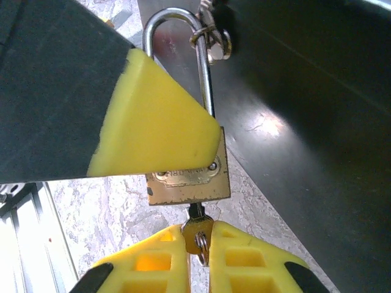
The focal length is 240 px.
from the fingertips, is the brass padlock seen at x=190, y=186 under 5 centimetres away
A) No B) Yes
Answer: B
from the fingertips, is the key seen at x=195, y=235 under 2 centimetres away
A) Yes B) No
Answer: A
